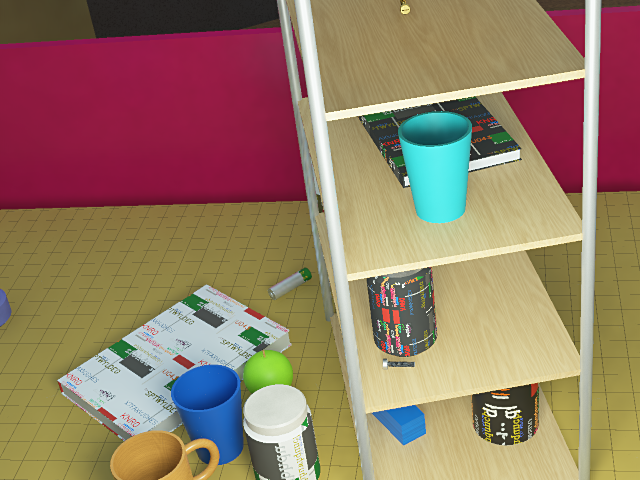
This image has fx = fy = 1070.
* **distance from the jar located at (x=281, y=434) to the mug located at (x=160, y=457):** 155 mm
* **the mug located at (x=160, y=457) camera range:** 1175 mm
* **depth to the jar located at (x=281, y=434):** 1109 mm
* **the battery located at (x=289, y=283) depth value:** 1468 mm
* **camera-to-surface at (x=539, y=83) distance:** 858 mm
